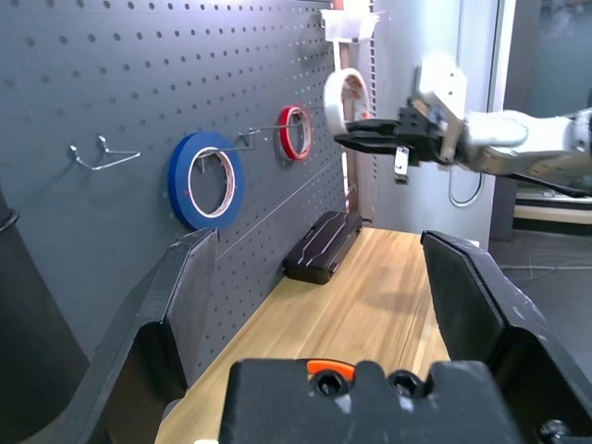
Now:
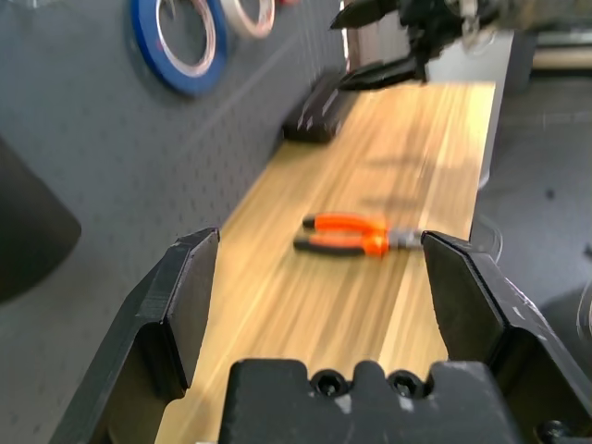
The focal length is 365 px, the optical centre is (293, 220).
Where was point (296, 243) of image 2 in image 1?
hidden
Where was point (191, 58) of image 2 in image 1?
[210, 207]
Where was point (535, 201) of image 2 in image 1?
hidden
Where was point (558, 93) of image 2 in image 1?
[540, 242]
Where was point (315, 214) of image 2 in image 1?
[309, 353]
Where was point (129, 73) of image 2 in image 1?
[157, 216]
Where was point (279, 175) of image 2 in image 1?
[277, 309]
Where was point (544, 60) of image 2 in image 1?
[524, 211]
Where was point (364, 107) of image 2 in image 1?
[361, 250]
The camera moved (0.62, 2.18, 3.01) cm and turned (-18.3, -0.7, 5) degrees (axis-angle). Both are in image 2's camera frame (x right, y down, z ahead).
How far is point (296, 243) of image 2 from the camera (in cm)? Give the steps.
Match in image 1: hidden, so can't triangulate
Depth by eye ≈ 41.4 cm
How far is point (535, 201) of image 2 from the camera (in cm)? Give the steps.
Match in image 1: hidden, so can't triangulate
Depth by eye ≈ 114.5 cm
